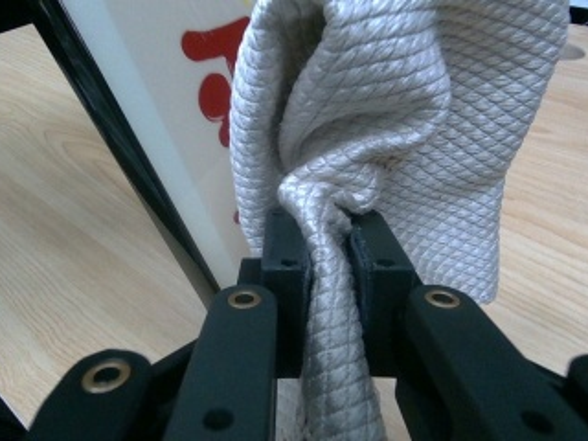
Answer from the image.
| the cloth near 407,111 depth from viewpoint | 8.8 centimetres |
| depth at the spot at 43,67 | 40.4 centimetres |
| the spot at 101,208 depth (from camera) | 25.2 centimetres |
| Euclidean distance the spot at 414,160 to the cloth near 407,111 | 1.5 centimetres |
